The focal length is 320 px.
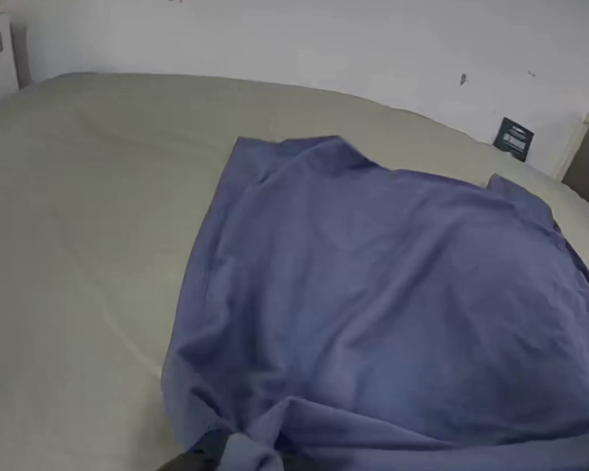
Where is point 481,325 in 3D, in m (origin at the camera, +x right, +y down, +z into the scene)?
(0.178, 0.074, 0.259)

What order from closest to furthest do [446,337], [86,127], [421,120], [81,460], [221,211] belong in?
[81,460] → [446,337] → [221,211] → [86,127] → [421,120]

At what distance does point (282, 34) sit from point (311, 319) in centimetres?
99.5

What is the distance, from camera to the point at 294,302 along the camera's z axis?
0.239 meters

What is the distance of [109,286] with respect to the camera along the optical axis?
0.716ft

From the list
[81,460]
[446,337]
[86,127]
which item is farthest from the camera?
[86,127]

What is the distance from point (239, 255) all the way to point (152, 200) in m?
0.126

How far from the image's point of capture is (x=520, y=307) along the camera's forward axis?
292 millimetres

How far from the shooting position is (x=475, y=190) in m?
0.471

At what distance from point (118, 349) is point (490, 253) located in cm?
41.1

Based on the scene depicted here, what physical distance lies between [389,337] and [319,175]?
22.4 centimetres

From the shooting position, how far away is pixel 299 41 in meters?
0.929

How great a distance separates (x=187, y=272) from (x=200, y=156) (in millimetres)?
213

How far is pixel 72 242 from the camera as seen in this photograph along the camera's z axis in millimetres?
245

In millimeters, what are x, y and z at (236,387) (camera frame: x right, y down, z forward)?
(-34, 91, 172)

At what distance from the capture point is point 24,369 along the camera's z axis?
150mm

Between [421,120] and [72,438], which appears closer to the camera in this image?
[72,438]

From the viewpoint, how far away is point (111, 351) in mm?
179

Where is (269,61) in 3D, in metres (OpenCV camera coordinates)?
(-0.063, -0.584, 0.967)

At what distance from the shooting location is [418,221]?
0.361m

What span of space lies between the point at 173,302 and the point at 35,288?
0.126 metres

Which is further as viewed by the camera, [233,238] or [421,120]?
[421,120]

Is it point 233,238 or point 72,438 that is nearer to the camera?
point 72,438
